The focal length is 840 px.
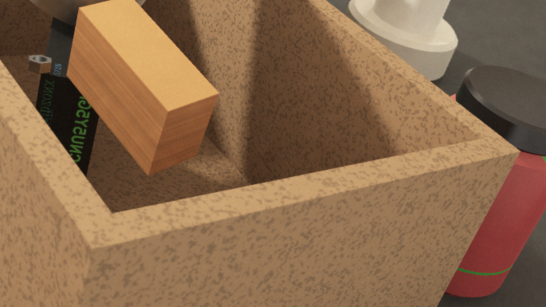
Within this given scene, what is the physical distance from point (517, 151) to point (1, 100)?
8.22 inches

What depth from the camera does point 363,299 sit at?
353 mm

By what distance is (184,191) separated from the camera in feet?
1.518

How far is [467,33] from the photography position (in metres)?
0.799

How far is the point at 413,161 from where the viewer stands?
323 mm

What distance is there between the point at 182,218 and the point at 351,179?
0.072m

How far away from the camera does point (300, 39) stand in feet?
1.429

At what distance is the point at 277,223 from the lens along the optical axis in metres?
0.279

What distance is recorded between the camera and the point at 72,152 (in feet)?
1.320

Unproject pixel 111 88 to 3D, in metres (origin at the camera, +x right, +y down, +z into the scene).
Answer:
(-0.068, -0.027, 0.353)

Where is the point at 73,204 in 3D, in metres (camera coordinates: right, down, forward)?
(-0.058, 0.015, 0.245)

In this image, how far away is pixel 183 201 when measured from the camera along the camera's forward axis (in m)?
0.261

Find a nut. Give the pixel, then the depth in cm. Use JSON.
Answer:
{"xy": [39, 64], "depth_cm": 36.9}

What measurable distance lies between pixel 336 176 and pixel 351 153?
121 millimetres

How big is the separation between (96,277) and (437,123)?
0.188m

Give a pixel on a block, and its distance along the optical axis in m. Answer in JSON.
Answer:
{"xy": [140, 84], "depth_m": 0.335}
